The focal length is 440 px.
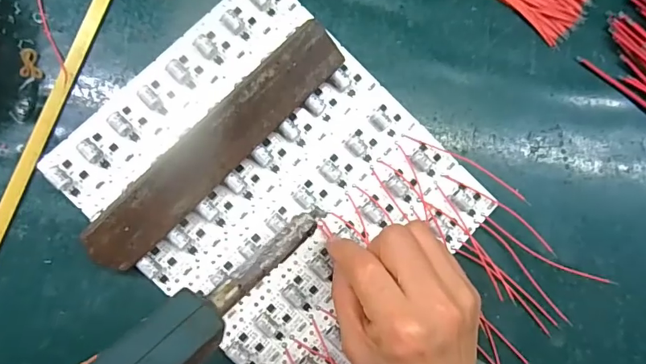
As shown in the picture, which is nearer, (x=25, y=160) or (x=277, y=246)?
(x=277, y=246)

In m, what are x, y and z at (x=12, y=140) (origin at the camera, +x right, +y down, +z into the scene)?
(-0.201, -0.026, 0.283)

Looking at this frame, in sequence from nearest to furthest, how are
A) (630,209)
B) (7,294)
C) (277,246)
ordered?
(277,246)
(7,294)
(630,209)

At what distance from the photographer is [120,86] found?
29.5 centimetres

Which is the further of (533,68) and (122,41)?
(533,68)

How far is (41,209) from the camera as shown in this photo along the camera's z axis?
28.1cm

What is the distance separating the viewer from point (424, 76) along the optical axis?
32.7cm

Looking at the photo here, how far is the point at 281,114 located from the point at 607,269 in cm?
26.2

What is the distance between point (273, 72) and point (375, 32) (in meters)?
0.089

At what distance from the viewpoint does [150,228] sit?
27.2 cm

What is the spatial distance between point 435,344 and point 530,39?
0.815 feet

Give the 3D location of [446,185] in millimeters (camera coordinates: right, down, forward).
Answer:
(88, 3, 319)

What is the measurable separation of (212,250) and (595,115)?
0.993 ft

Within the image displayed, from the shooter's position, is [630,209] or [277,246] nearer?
[277,246]

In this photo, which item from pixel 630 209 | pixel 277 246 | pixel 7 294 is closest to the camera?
pixel 277 246

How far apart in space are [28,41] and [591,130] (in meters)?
0.406

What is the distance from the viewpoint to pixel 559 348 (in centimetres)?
31.8

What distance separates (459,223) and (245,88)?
0.566 ft

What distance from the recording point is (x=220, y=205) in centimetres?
29.5

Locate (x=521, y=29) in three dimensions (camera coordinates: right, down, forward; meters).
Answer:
(0.152, -0.116, 0.343)

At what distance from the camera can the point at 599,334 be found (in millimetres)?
325

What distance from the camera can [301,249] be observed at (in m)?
0.301

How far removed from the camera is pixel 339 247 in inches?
10.82
